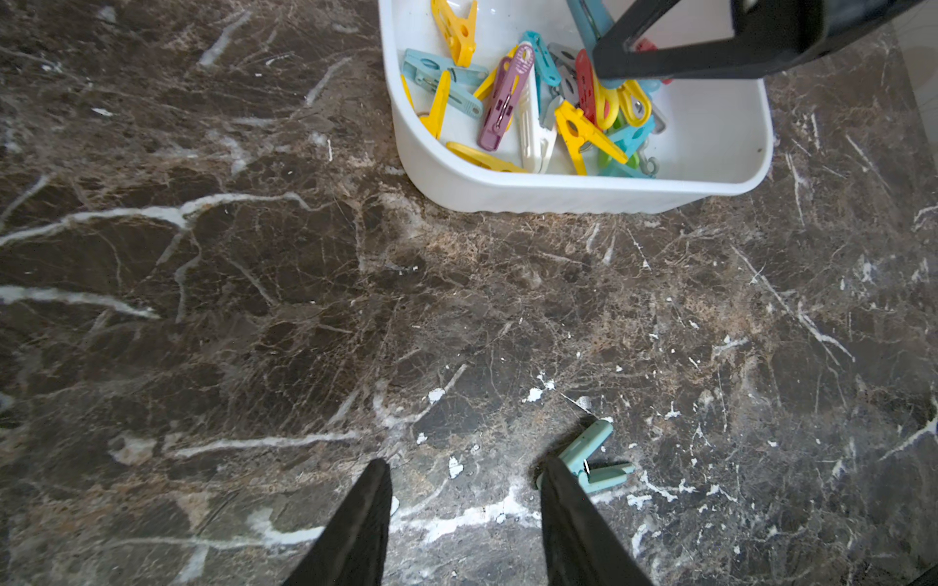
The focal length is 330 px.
- Considering the yellow peg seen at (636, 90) and the storage box seen at (711, 151), which is closer to the gripper's fingertip position?
- the yellow peg
- Left or right: which lateral move takes the gripper away from the yellow clothespin seen at (578, 131)?
- left
- Can you tell me which way the gripper should slide sideways to avoid the teal clothespin seen at (597, 479)?
- left
- Looking at this image, if the gripper moves 4cm forward, will the fingertips stop short of the teal clothespin seen at (597, 479)?
- yes
- Which way in the image, up or down, should the robot move the teal clothespin seen at (597, 479) to put it at the storage box seen at (711, 151)?
- up
- which way vertically in the image should the gripper go to back away from the yellow clothespin seen at (578, 131), down or up?
- down
